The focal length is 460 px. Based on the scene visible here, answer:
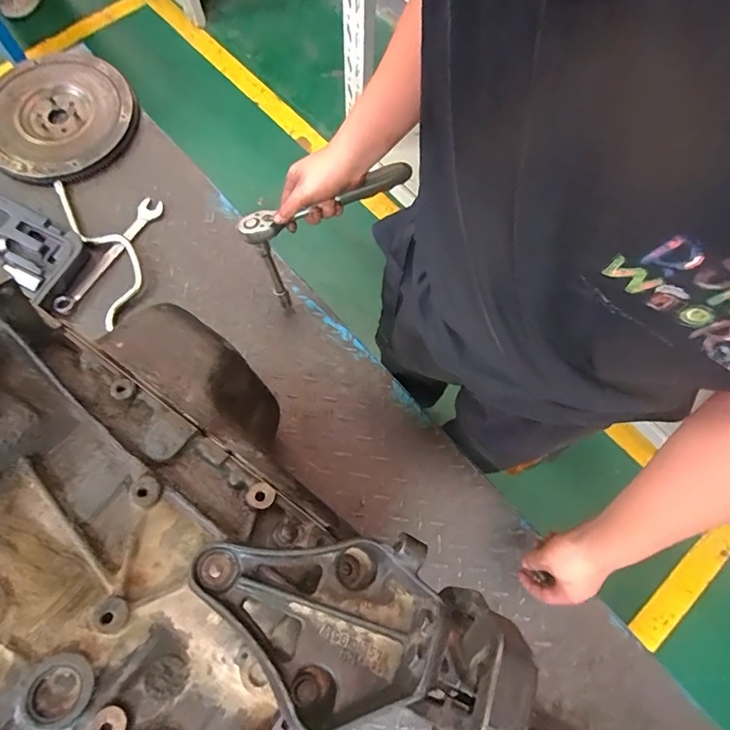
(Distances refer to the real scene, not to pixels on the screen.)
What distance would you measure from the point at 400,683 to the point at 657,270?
31.9cm

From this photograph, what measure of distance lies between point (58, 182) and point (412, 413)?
2.382 ft

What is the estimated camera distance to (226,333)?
0.742 metres

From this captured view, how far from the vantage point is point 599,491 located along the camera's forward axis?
4.346 feet

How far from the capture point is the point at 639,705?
0.601 metres

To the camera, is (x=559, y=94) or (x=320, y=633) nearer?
(x=559, y=94)

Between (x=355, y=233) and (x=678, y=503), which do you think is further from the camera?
(x=355, y=233)

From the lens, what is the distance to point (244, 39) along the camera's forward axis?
6.099 feet

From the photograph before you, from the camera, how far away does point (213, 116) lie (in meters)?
1.972

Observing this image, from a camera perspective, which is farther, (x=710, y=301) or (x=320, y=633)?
(x=320, y=633)

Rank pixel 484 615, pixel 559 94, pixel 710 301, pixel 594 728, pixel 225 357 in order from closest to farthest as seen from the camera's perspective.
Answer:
pixel 559 94 → pixel 710 301 → pixel 484 615 → pixel 225 357 → pixel 594 728

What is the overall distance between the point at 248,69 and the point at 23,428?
73.23 inches

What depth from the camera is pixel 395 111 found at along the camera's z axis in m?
0.515

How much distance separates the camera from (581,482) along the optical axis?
135.1 cm

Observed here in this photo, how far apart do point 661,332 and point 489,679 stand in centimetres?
24.7

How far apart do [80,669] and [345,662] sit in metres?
0.209

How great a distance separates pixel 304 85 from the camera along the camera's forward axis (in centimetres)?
186.4

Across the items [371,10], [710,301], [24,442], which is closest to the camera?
[710,301]

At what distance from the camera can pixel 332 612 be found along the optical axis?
356mm

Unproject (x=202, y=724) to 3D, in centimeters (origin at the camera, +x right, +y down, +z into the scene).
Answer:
(-13.0, 28.7, 37.3)

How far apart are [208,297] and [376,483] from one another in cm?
40.8

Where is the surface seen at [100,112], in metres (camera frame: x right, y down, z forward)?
(-0.476, -0.455, 0.827)

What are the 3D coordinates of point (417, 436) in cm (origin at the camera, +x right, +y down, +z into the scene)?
(8.0, 10.9, 70.1)
